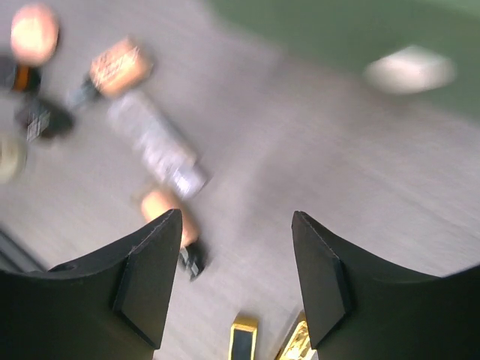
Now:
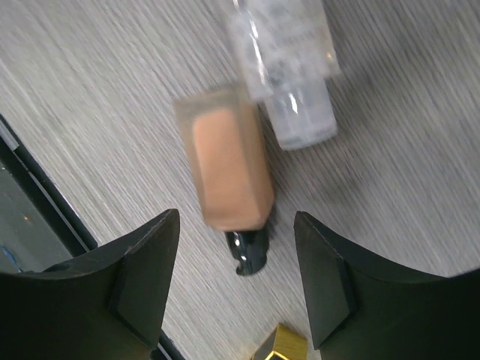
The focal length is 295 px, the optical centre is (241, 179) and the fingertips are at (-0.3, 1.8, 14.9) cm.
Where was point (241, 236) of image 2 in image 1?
[186, 249]
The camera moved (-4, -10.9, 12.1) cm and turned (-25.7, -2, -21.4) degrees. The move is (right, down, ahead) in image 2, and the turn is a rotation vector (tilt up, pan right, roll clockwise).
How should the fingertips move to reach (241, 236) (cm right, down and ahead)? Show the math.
In image 1: (186, 249)
Lens distortion: small
With the camera's turn undone = (186, 249) rotated by (25.7, 2, 21.4) degrees = (199, 94)
Shift in y = 94 − 236 = -142 px
Pixels from centre = 94 − 179 = -85 px
Depth = (focal length × move down − pixels from centre × move ahead) / shift = (295 × (-10.9) − (-85) × 12.1) / (-142) = (-3215.5 − (-1028.5)) / (-142) = -2187 / (-142) = 15.4 cm
Right of the camera = (x − centre x) × depth / focal length = (241 − 241) × 15.4 / 295 = 0.0 cm
Down from the camera = (y − centre y) × depth / focal length = (236 − 179) × 15.4 / 295 = 3.0 cm
From the fingertips = (right, down, depth) − fingertips = (0.0, 3.0, 15.4) − (-0.3, 1.8, 14.9) = (0.3, 1.2, 0.5) cm
Between the fingers? maybe
